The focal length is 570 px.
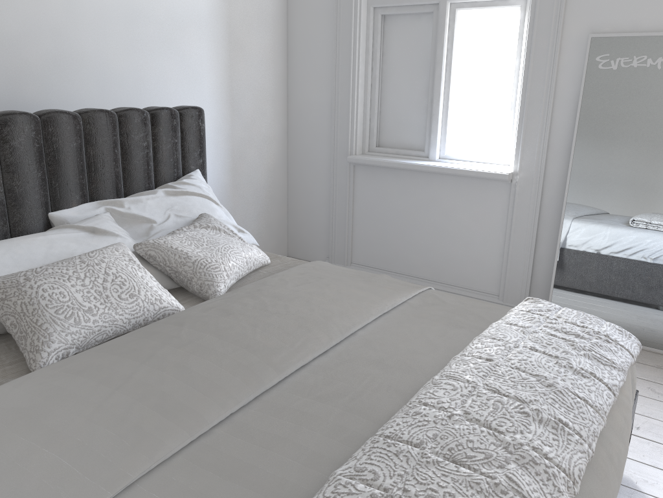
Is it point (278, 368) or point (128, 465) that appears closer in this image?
point (128, 465)

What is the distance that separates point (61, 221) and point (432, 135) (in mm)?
2235

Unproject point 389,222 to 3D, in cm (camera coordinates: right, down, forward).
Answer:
(39, -16, 383)

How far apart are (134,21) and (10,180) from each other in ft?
4.19

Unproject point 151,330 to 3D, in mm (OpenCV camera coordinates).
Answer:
(-520, 240, 1656)

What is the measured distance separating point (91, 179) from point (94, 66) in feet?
2.55

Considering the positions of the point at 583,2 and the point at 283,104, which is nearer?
the point at 583,2

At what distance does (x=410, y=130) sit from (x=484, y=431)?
2.82 metres

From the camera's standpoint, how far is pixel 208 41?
340cm

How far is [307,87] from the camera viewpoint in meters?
3.96

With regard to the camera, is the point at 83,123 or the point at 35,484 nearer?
the point at 35,484

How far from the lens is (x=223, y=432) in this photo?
1.28m

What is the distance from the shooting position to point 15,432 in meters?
1.24

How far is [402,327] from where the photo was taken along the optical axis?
5.96 ft

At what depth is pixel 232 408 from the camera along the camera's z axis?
1.34 m

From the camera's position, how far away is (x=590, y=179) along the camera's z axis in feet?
9.82

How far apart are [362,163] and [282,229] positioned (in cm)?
89

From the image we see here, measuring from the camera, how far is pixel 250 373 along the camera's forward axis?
4.74 feet

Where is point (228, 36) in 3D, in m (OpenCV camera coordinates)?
(-0.63, -1.29, 3.53)

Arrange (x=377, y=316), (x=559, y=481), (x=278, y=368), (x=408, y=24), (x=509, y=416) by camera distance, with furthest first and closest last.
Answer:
(x=408, y=24) → (x=377, y=316) → (x=278, y=368) → (x=509, y=416) → (x=559, y=481)

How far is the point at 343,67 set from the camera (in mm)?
3746

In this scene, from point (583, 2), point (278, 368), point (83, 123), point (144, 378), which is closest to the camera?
point (144, 378)

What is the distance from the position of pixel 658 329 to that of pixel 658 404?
60cm
